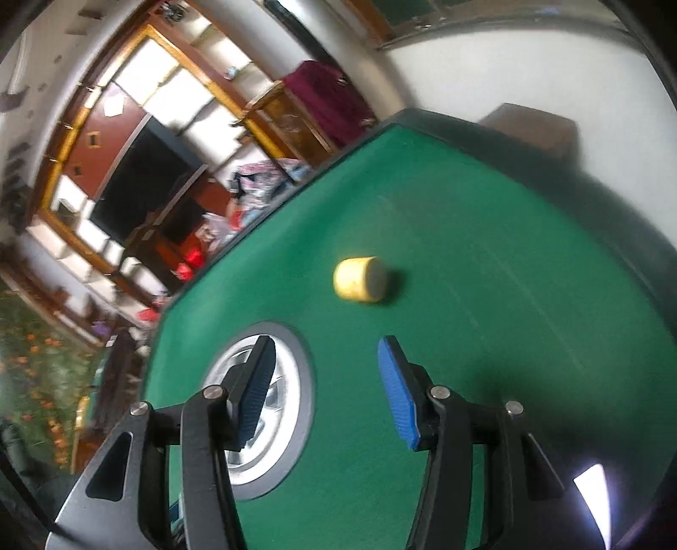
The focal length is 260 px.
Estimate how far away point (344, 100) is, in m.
0.85
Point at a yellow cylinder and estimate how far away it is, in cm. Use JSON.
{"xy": [360, 279], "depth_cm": 21.6}
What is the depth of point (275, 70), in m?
1.38
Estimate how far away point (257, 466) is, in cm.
19.8
